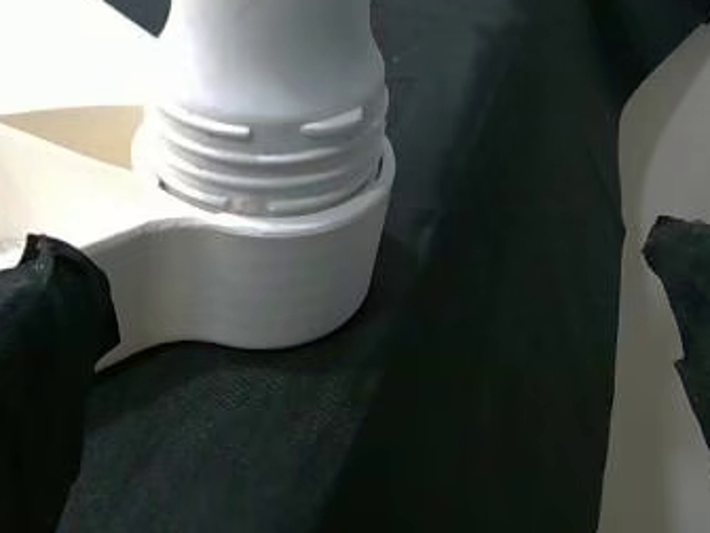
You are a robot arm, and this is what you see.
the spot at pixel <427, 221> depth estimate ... 269 mm
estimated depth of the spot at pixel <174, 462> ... 188 mm
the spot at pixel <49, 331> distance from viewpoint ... 85 mm
